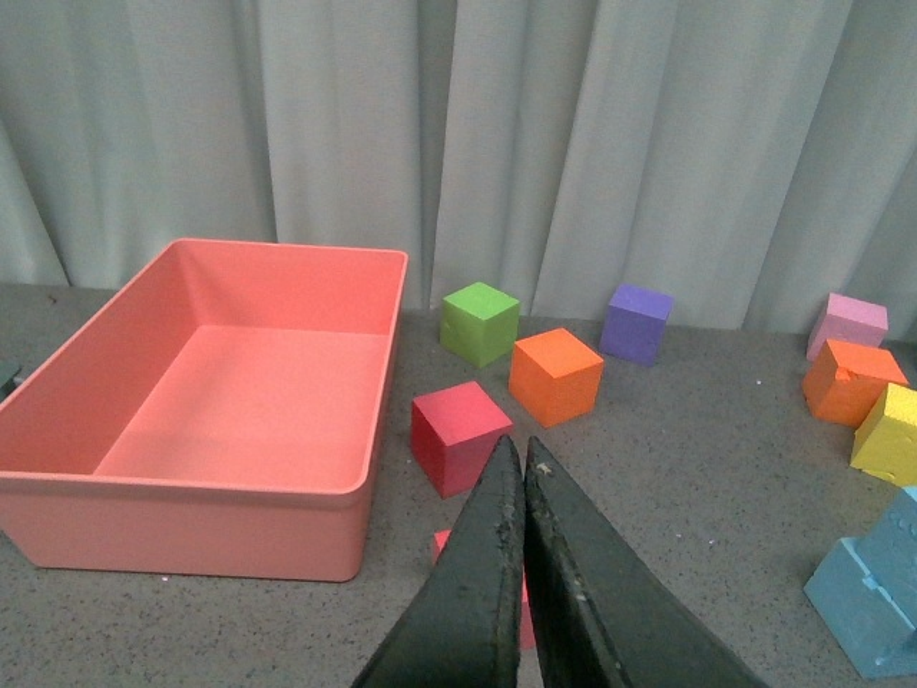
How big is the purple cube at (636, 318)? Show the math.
Physical span ≈ 8.1 cm
Edges: (625, 359), (644, 290)
Apparent span = √((644 - 625)² + (359 - 290)²) = 72 px
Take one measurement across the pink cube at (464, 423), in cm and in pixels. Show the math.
Physical span ≈ 8.0 cm
Edges: (420, 463), (492, 399)
Apparent span = √((492 - 420)² + (463 - 399)²) = 96 px
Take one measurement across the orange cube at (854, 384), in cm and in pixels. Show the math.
Physical span ≈ 8.4 cm
Edges: (845, 425), (864, 345)
Apparent span = √((864 - 845)² + (425 - 345)²) = 82 px
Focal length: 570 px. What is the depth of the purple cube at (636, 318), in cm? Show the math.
Depth = focal length × physical span / apparent span = 570 × 8.1 / 72 = 64.1 cm
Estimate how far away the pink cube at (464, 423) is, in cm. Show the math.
Depth = focal length × physical span / apparent span = 570 × 8.0 / 96 = 47.5 cm
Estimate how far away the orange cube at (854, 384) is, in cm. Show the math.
Depth = focal length × physical span / apparent span = 570 × 8.4 / 82 = 58.4 cm
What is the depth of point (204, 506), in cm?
33.9
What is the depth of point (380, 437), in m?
0.452
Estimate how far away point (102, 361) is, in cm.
46.9
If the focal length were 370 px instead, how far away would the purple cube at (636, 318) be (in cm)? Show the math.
Depth = focal length × physical span / apparent span = 370 × 8.1 / 72 = 41.6 cm
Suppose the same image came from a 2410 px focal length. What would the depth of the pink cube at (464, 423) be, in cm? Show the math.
Depth = focal length × physical span / apparent span = 2410 × 8.0 / 96 = 200.8 cm
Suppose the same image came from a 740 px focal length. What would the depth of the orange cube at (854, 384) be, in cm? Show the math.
Depth = focal length × physical span / apparent span = 740 × 8.4 / 82 = 75.8 cm
